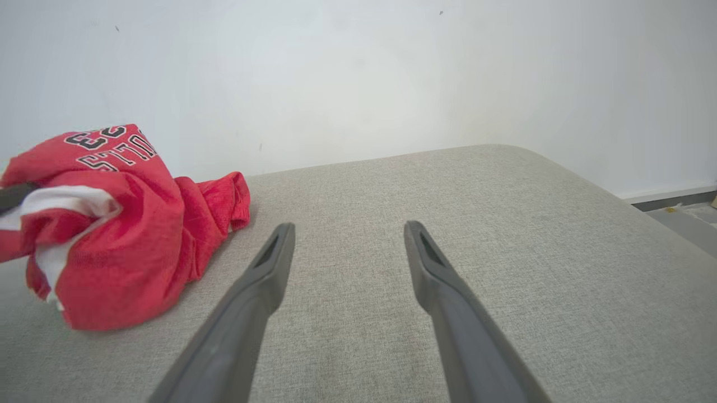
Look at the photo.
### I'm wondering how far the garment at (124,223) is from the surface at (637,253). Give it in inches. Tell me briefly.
Around 15.5 inches.

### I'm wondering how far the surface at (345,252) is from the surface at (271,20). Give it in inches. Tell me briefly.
Around 18.0 inches.

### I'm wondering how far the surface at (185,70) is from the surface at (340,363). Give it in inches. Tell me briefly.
Around 22.8 inches.

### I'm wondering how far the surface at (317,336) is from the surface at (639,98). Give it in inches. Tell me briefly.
Around 33.2 inches.

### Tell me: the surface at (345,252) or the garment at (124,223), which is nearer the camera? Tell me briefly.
Pretty sure it's the garment at (124,223).

